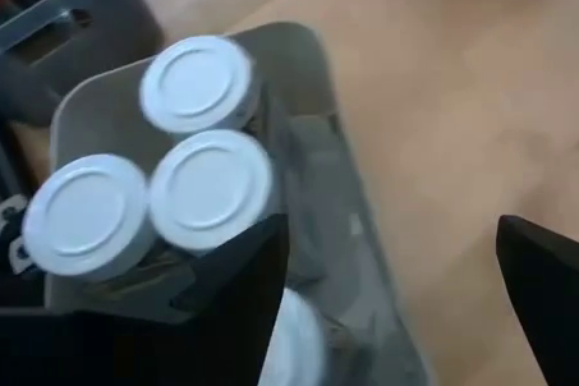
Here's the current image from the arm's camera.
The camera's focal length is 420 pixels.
Question: What does the cap at (90,235) measure across?
[A] 44 mm [B] 26 mm
Answer: [A] 44 mm

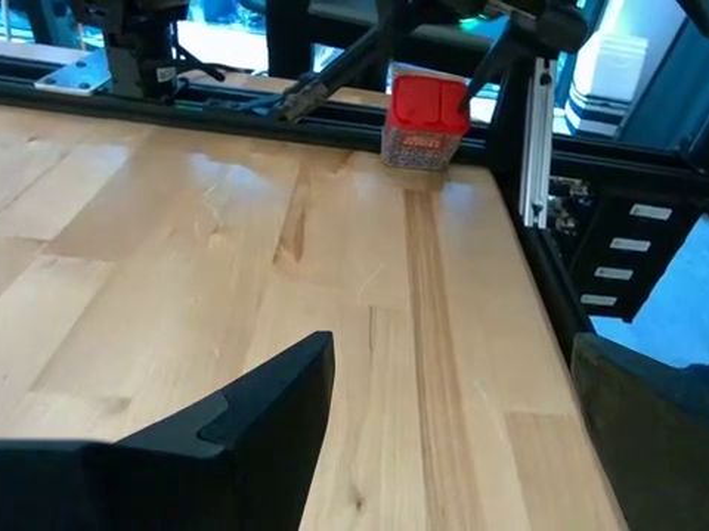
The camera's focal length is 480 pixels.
Question: What does the red cap at (426,96) measure across?
[A] 57 mm [B] 35 mm [C] 21 mm [D] 13 mm
Answer: [A] 57 mm

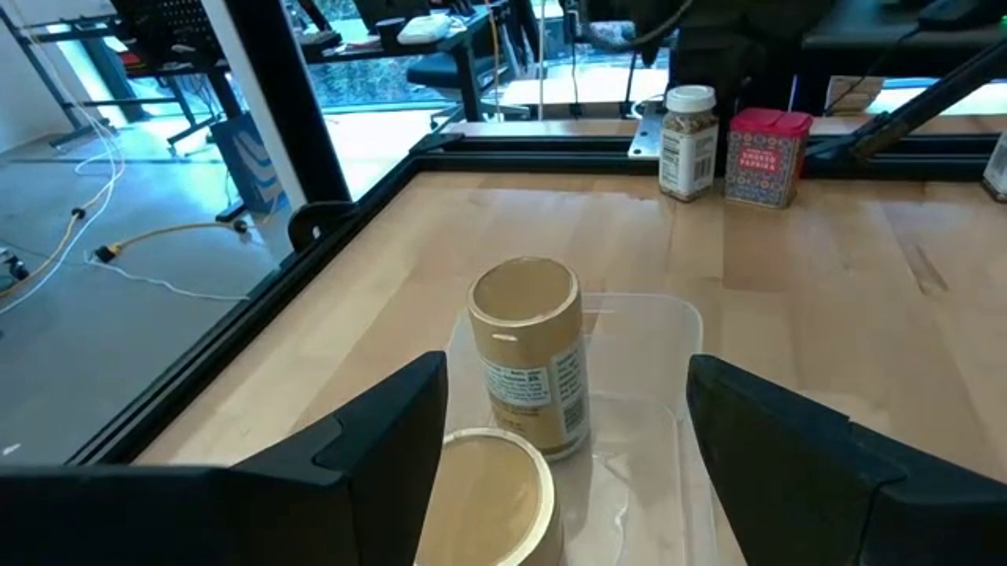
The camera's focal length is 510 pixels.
Question: What does the white jar at (689,101) measure across?
[A] 51 mm [B] 28 mm [C] 94 mm
Answer: [A] 51 mm

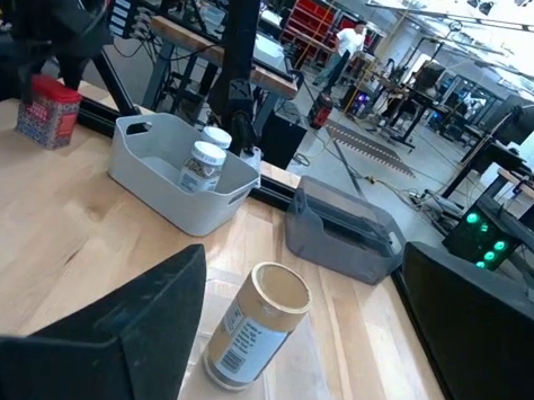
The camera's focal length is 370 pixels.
Question: What does the white-capped jar at (201,172) measure across?
[A] 47 mm [B] 101 mm
Answer: [A] 47 mm

